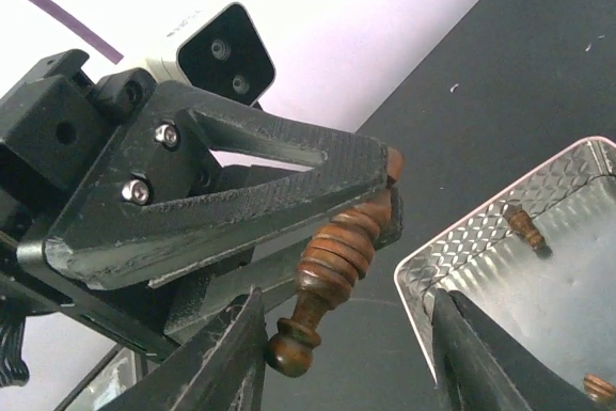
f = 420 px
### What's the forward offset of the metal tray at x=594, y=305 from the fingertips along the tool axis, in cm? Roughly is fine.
12 cm

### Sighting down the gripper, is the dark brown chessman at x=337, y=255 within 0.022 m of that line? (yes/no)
yes

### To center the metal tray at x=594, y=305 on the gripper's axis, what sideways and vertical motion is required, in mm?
154 mm right, 117 mm down

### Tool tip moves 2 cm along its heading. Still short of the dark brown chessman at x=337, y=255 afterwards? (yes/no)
no

